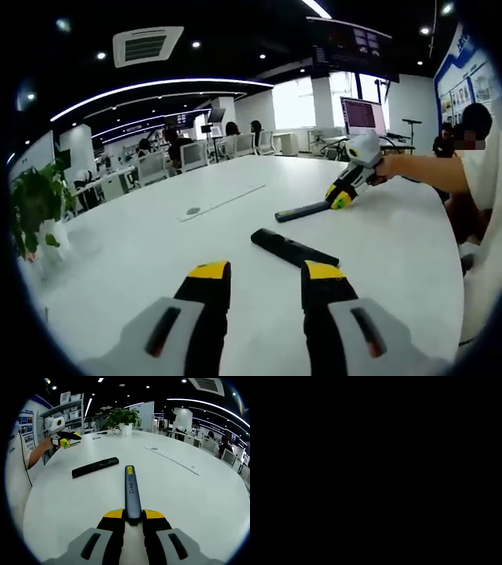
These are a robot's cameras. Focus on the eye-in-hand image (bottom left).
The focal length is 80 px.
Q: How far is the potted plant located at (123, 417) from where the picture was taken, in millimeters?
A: I'd estimate 598 millimeters.
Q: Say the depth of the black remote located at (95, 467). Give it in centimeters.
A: It's roughly 21.6 centimeters from the lens.
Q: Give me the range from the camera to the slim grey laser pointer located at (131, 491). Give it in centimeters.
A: Depth: 14.5 centimeters.
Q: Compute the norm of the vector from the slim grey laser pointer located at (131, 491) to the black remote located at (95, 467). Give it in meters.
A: 0.133 meters
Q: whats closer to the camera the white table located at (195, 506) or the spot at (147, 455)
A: That would be the white table located at (195, 506).
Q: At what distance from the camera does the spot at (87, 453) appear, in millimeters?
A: Roughly 342 millimeters from the viewpoint.
